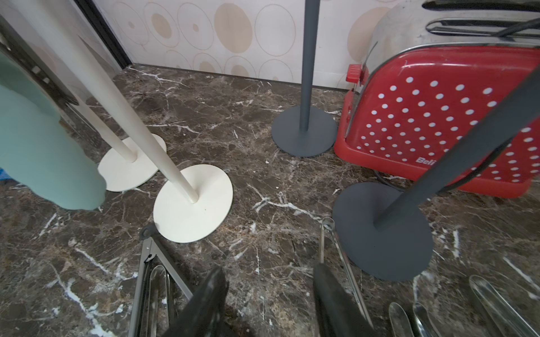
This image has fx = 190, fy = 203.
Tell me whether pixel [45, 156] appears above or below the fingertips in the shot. Above
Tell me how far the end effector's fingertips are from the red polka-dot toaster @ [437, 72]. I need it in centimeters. Approximately 25.2cm
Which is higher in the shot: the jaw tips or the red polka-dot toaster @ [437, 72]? The red polka-dot toaster @ [437, 72]
